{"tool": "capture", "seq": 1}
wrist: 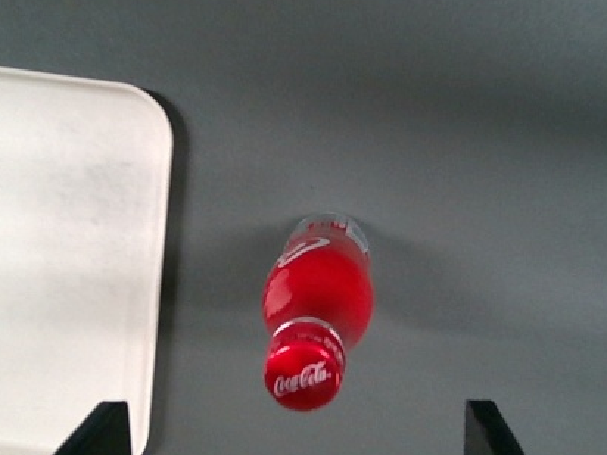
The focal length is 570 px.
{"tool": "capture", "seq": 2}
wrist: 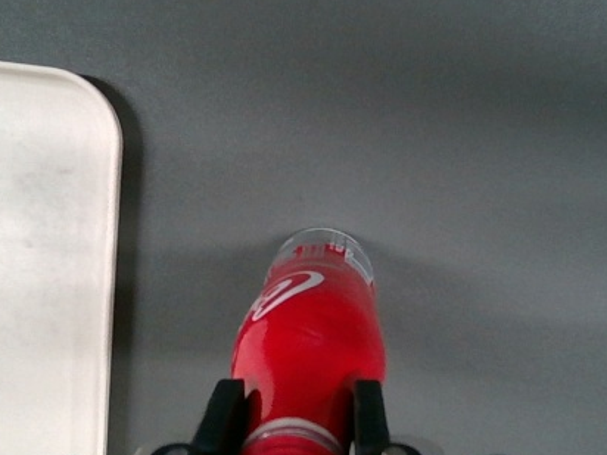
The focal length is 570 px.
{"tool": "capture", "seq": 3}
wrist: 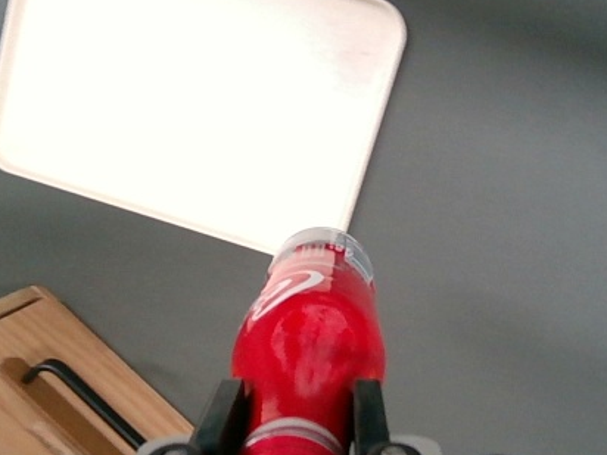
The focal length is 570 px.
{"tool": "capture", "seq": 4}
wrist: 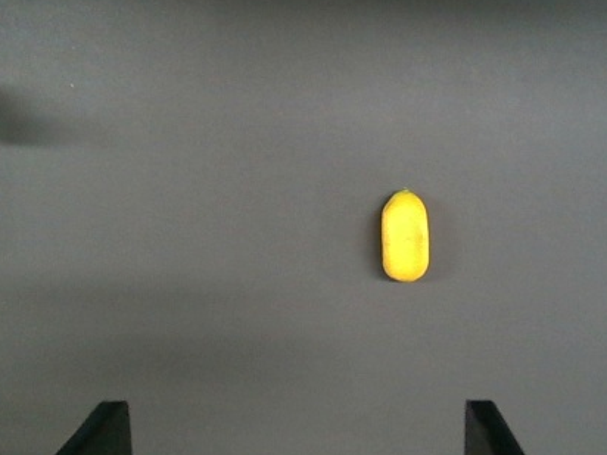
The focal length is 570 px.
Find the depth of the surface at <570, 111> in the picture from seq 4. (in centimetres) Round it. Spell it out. Fifty-four centimetres
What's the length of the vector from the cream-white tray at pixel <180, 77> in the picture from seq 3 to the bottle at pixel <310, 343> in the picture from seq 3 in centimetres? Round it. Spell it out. Forty-six centimetres
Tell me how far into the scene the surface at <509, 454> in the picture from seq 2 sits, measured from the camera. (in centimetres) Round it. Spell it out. Thirty-one centimetres
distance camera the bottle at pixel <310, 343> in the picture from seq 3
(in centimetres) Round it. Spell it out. Sixteen centimetres
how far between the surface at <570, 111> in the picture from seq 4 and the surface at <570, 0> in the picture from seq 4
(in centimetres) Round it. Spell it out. Eleven centimetres
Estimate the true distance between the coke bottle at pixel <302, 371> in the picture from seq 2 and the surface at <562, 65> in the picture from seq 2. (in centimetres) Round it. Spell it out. Twenty-one centimetres
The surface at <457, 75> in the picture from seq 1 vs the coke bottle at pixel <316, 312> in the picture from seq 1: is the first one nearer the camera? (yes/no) No
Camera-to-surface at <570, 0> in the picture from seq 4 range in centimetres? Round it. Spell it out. Fifty-three centimetres
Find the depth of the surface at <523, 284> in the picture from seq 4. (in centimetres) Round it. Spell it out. Fifty-seven centimetres
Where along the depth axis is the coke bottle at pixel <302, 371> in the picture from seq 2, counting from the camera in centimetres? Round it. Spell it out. Fifteen centimetres
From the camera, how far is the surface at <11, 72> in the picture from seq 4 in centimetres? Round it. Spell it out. Fifty-six centimetres
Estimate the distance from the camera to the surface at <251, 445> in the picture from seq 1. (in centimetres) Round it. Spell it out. Forty centimetres
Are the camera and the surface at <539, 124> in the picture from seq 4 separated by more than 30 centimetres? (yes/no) Yes
